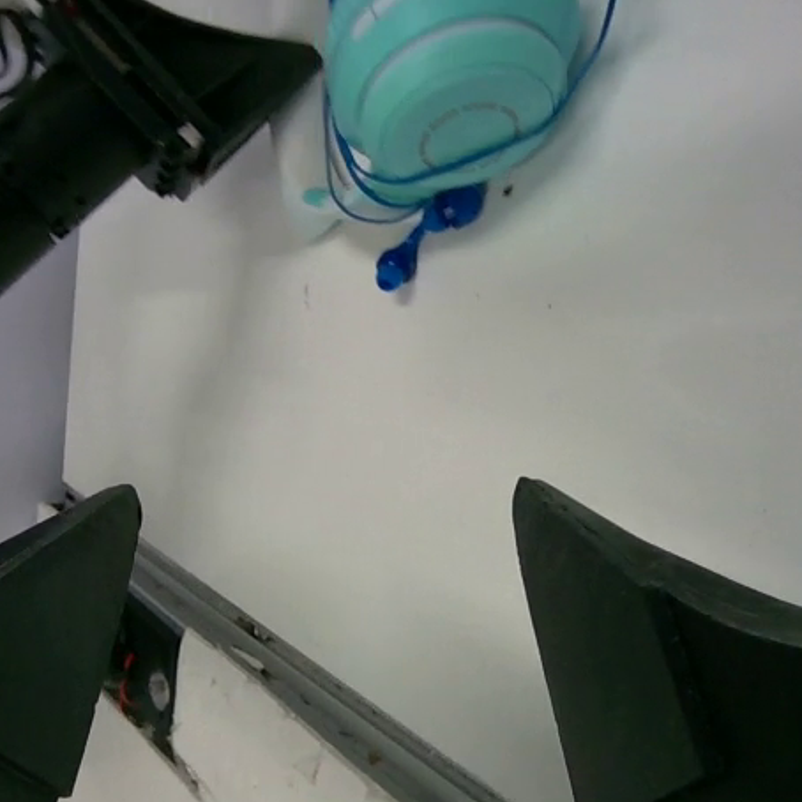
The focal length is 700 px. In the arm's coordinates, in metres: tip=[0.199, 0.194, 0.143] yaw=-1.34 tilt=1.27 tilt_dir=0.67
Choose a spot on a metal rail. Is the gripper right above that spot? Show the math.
Metal rail: pixel (311, 684)
Where the gripper would land: (647, 503)
Error right in the image: about -0.193 m
Error up in the image: about -0.086 m
Image right, in the arm's axes = (cos(yaw), sin(yaw)) = (cos(-1.34), sin(-1.34)) = (0.229, -0.973)
Image up, in the arm's axes = (-sin(yaw), cos(yaw)) = (0.973, 0.229)
Move = error right * image right + error up * image up = -0.193 * (0.229, -0.973) + (-0.086) * (0.973, 0.229) = (-0.128, 0.168) m
New position = tip + move = (0.199, 0.194) + (-0.128, 0.168) = (0.071, 0.362) m
Distance to move = sqrt((-0.128)^2 + 0.168^2) = 0.211 m
Lined up (within 0.02 m)? 0.211 >= 0.02, so no
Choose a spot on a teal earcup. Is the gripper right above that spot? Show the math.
Teal earcup: pixel (444, 68)
Where the gripper would land: (647, 503)
Error right in the image: about -0.015 m
Error up in the image: about 0.134 m
Image right, in the arm's axes = (cos(yaw), sin(yaw)) = (cos(-1.34), sin(-1.34)) = (0.229, -0.973)
Image up, in the arm's axes = (-sin(yaw), cos(yaw)) = (0.973, 0.229)
Move = error right * image right + error up * image up = -0.015 * (0.229, -0.973) + 0.134 * (0.973, 0.229) = (0.127, 0.045) m
New position = tip + move = (0.199, 0.194) + (0.127, 0.045) = (0.326, 0.239) m
Distance to move = sqrt(0.127^2 + 0.045^2) = 0.135 m
Lined up (within 0.02 m)? 0.135 >= 0.02, so no
